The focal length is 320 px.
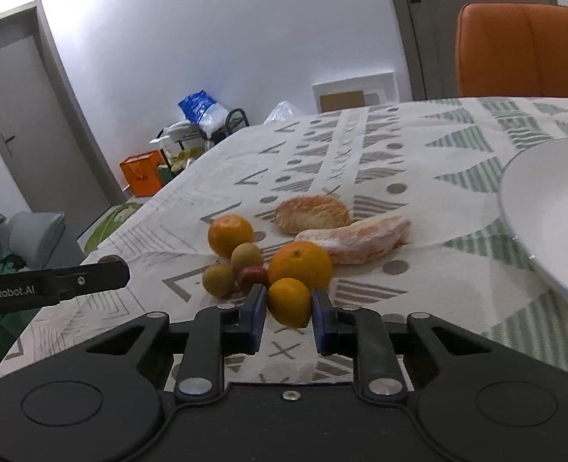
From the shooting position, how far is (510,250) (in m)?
0.181

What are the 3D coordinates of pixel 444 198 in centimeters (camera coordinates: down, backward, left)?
(-2.6, -24.5, -13.4)

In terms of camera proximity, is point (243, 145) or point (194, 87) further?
point (194, 87)

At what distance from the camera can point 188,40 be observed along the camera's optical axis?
1693 millimetres

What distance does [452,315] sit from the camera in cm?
16.5

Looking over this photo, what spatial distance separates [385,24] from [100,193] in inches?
100.50

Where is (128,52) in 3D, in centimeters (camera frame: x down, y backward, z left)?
(-125.4, -187.0, 112.4)

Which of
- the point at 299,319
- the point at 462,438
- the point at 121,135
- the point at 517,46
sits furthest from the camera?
the point at 121,135

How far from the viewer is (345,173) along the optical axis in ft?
1.041

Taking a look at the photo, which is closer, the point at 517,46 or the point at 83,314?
the point at 83,314

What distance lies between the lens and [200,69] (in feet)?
5.919

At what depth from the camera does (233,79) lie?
1.784m

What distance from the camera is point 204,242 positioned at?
1.004ft

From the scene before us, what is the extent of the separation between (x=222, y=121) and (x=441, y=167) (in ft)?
5.625

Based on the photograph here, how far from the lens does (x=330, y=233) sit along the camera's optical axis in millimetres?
241

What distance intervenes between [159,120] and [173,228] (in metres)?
2.137

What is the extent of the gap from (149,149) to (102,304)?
2381 mm

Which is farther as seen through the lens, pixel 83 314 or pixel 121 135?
pixel 121 135

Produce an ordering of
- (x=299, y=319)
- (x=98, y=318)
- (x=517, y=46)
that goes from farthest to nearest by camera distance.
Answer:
1. (x=517, y=46)
2. (x=98, y=318)
3. (x=299, y=319)

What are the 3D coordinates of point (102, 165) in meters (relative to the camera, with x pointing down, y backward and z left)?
(-0.532, -2.393, 1.535)

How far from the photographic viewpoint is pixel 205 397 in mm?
55

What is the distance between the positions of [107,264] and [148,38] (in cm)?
220.7

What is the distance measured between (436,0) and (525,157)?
147.1cm
